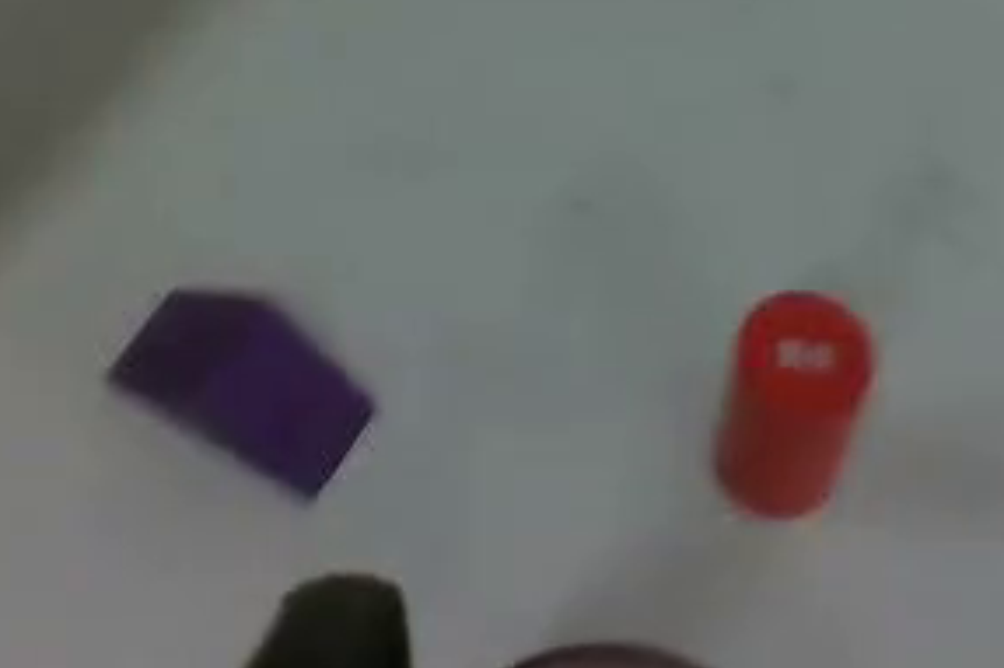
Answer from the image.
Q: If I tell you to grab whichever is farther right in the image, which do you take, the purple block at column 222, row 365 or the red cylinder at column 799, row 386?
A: the red cylinder
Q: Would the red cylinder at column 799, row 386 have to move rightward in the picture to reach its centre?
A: no
